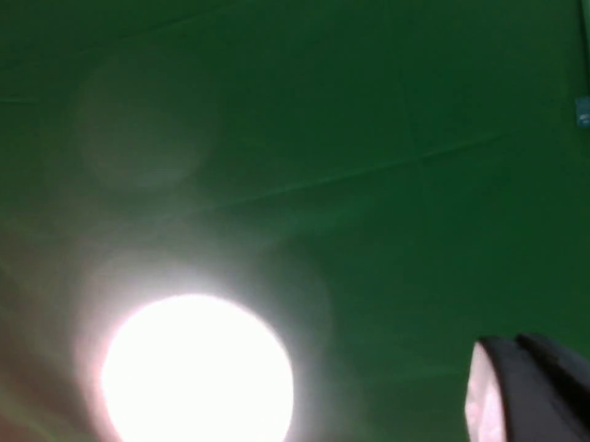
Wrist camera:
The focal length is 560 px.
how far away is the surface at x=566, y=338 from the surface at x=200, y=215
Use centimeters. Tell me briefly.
It comes to 42.5 centimetres.
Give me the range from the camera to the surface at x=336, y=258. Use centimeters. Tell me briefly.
It's roughly 63.1 centimetres from the lens.
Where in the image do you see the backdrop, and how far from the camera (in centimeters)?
x=394, y=153, 62.1 centimetres
